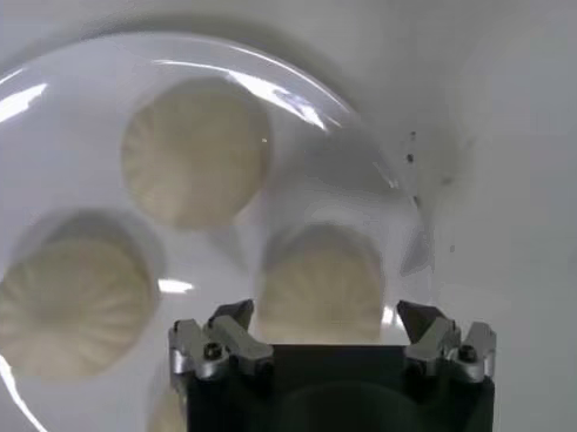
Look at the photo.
Tell me if point <152, 369> is beyond 14 in from the camera. (yes/no) no
How far into the scene is point <531, 186>, counting from the camera? Measure in inches. 10.7 in
What is the distance between the camera and the back baozi @ <320, 288>? Measure in inches. 9.9 in
From where this photo was taken, how far away is point <336, 291>? Measure in inches. 10.0 in
What distance separates the back baozi @ <320, 288> from point <535, 240>? Measure in inches. 6.5 in
